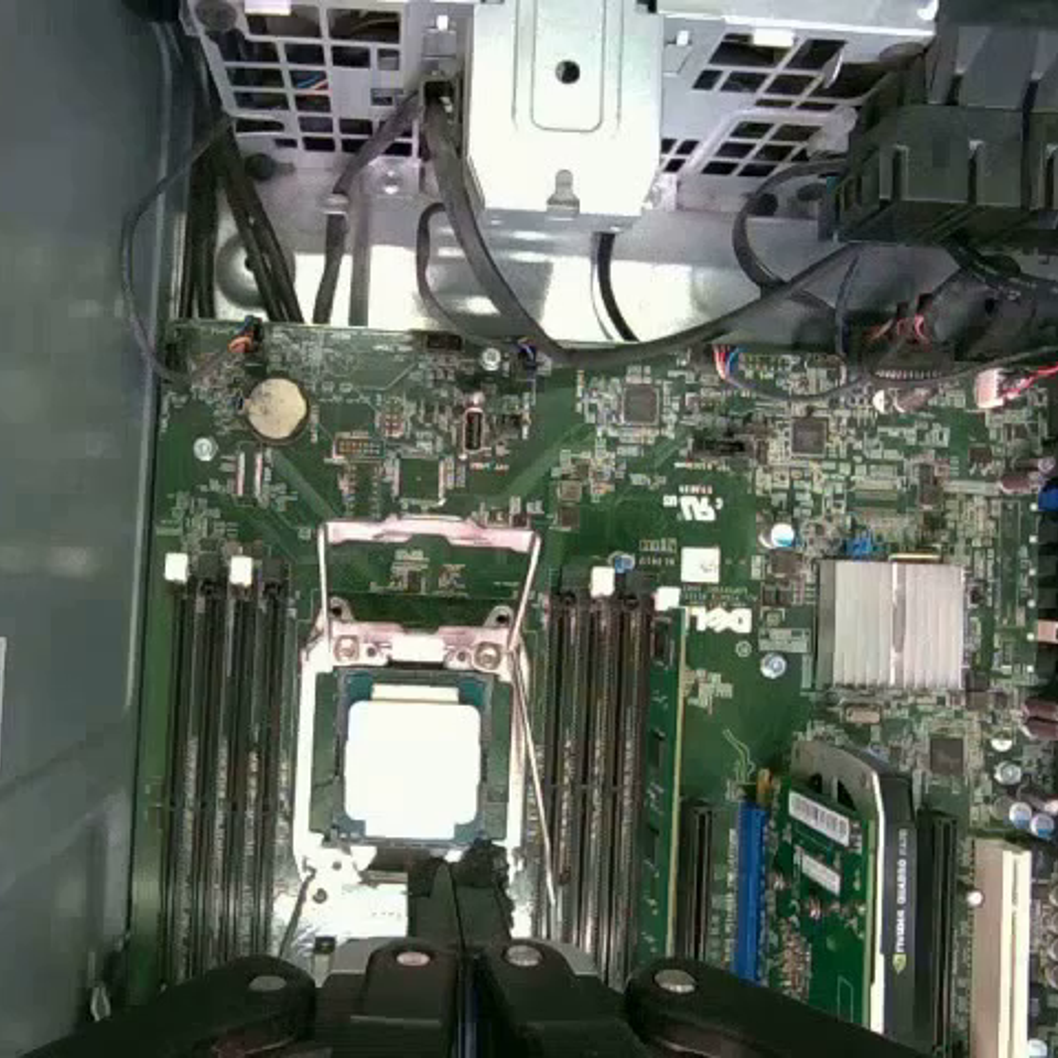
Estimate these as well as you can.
Input: What's the grasp width for the small finned heatsink? Answer in a sentence.
Output: Side to side, the width of the small finned heatsink is about 4.7 cm.
Input: Could you estimate how far the socket is from the camera? Answer in a sentence.
Output: The socket appears at a camera distance of 28.8 cm.
Input: Distance from the small finned heatsink seen at [893, 624] to the green board seen at [735, 472]? Answer in a sentence.
Output: As the crow flies, the green board to the small finned heatsink is 7.1 cm.
